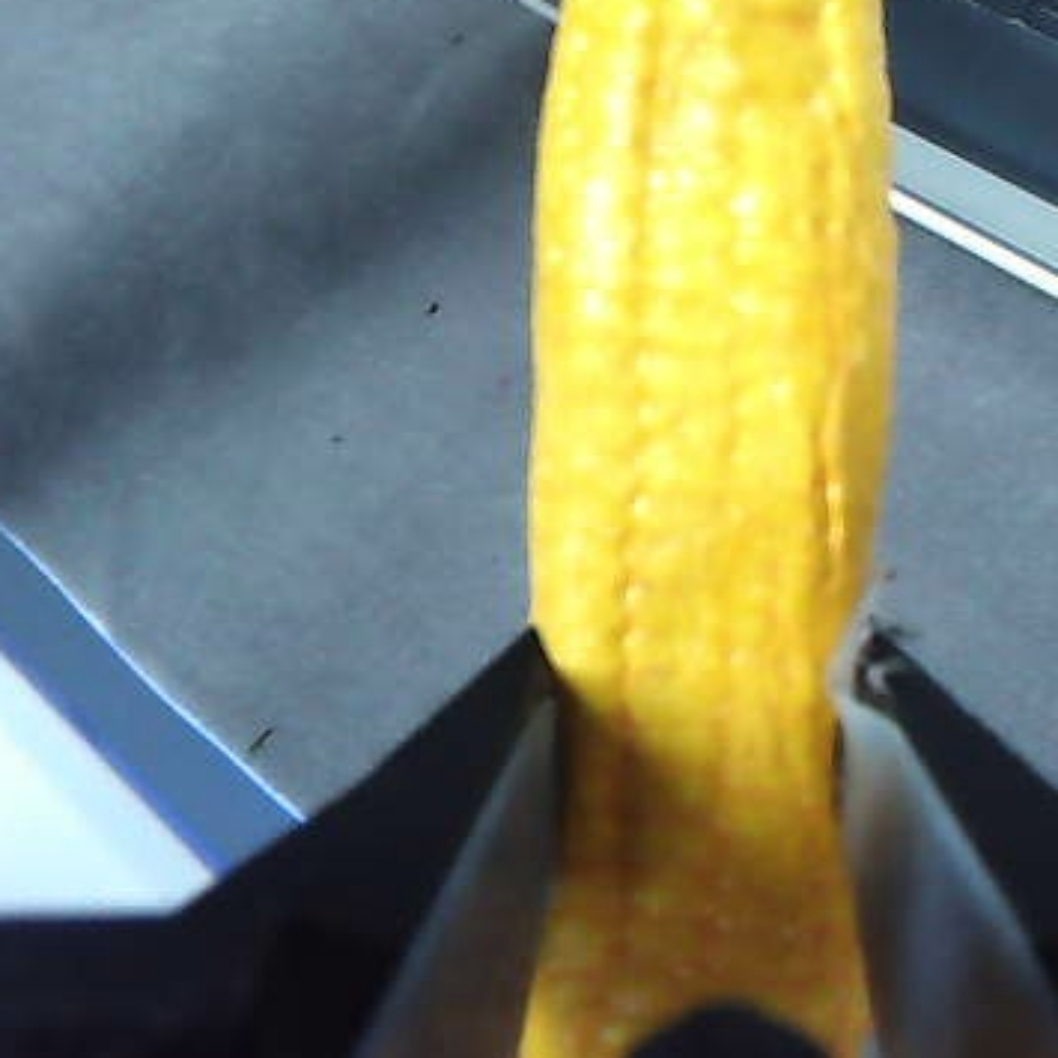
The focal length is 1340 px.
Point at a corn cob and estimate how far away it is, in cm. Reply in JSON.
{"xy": [713, 442], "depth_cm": 11.2}
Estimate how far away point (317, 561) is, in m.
0.451
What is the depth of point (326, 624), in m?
0.441
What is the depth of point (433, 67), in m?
0.540
